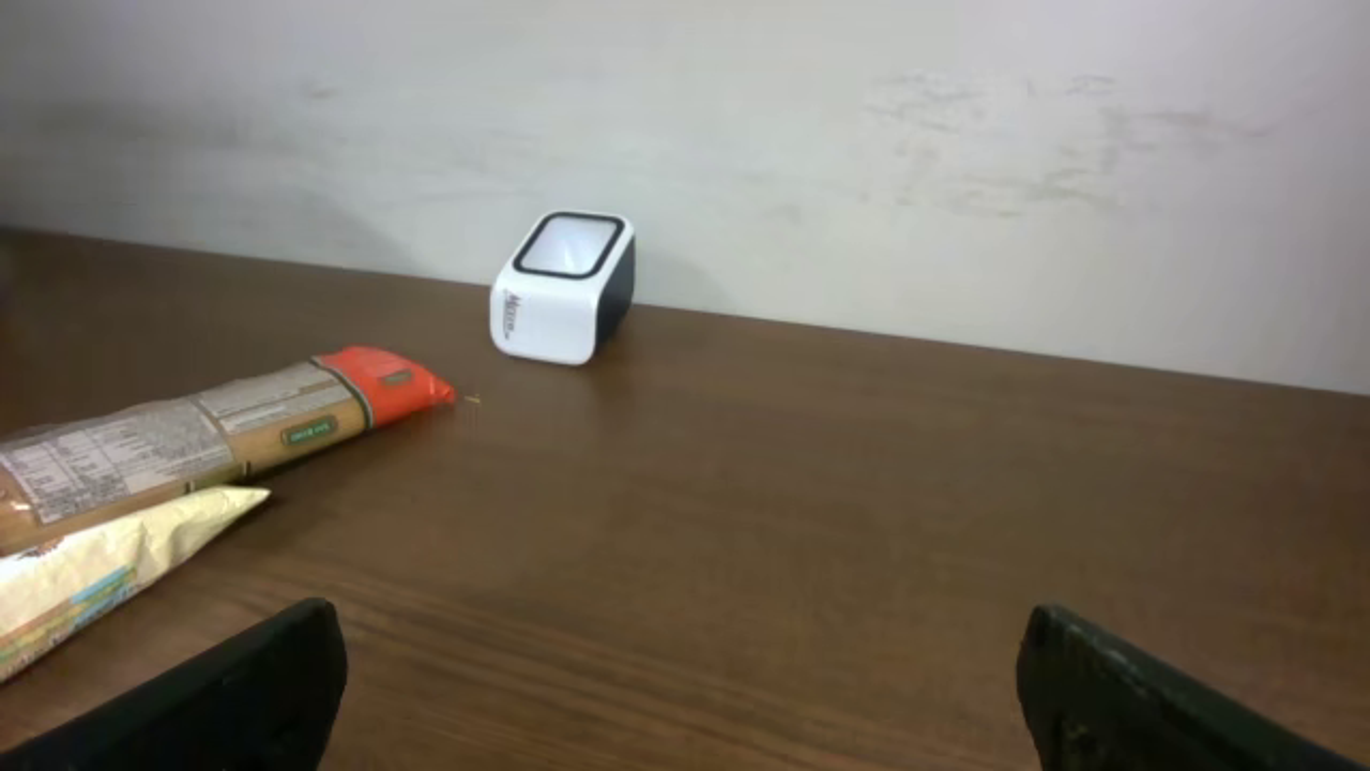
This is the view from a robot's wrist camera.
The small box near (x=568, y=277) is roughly 112 mm across.
